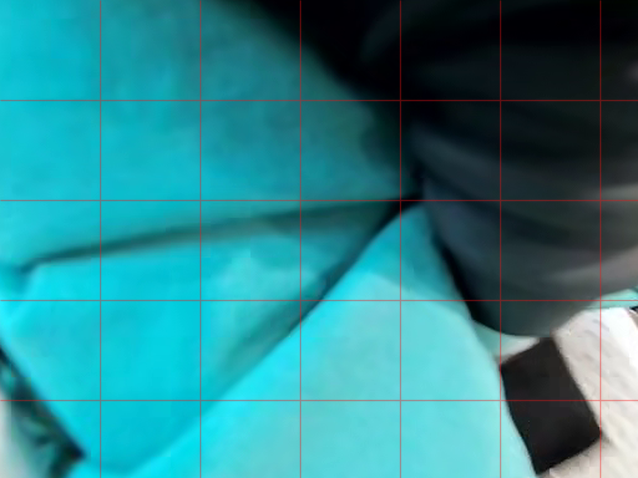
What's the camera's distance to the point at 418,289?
0.075 metres
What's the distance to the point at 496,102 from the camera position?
0.062 metres
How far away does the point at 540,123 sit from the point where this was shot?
0.060 metres
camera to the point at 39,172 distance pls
0.064 metres
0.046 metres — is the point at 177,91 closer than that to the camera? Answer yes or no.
No
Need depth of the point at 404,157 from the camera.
0.078 metres
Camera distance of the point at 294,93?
0.070 metres
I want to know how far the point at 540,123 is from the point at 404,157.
0.026 metres
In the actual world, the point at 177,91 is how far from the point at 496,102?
0.053 metres
